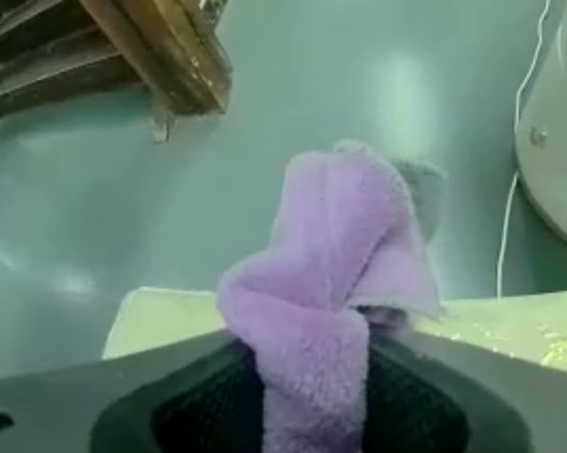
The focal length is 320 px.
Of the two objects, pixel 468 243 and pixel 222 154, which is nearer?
pixel 468 243

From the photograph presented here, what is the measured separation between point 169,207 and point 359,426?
2.293 ft

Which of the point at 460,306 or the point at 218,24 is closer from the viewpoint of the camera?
the point at 460,306

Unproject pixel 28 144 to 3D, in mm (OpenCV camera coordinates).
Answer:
(-992, -276, 1032)

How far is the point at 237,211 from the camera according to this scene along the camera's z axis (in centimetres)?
66.0

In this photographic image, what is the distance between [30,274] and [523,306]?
1.07m

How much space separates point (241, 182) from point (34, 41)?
4.039 ft

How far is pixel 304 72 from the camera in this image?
0.75 meters

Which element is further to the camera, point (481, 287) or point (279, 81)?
point (279, 81)

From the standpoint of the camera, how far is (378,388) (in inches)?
3.13

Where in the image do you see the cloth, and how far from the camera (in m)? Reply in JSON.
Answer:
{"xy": [321, 350], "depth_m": 0.079}

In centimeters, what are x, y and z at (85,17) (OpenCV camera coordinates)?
(-74.6, -72.3, 90.8)

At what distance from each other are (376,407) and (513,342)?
6.0 cm

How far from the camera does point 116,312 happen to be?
26.34 inches

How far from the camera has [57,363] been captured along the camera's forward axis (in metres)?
0.67

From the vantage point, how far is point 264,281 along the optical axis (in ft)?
0.30

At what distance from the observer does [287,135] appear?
690 mm

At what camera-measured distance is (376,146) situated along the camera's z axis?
61.6 cm
